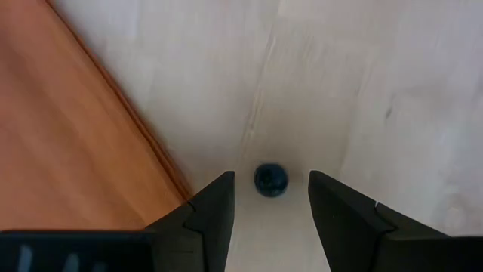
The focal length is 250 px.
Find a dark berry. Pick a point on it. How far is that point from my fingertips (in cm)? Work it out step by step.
Where the fingertips would meet: pixel (266, 181), depth ≈ 11.0 cm
Dark berry: pixel (269, 180), depth ≈ 12.0 cm
Ahead = object depth − fingertip depth = 12.0 − 11.0 = 1.0 cm
Right of the fingertips ≈ 0.3 cm
Down from the fingertips ≈ 0.1 cm
Total distance = √(ahead² + right² + down²) = √(1.0² + 0.3² + 0.1²) = 1.0 cm
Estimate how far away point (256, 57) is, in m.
0.119
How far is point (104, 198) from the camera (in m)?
0.112
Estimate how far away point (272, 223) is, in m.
0.123
